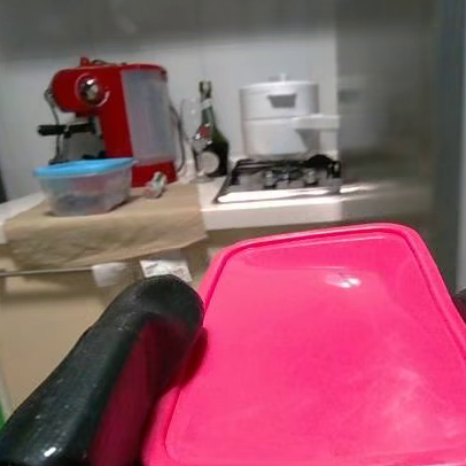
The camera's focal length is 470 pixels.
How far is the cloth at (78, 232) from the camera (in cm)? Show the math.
True span ≈ 32.5 cm
Edge pixels: (9, 242), (201, 215)
Span in the image = √((201 − 9)² + (242 − 215)²) = 194 px
Depth = focal length × true span ÷ span in the image = 470 × 32.5 ÷ 194 = 78.7 cm
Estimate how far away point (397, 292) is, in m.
0.105
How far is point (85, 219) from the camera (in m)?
0.776
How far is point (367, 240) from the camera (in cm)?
13.2
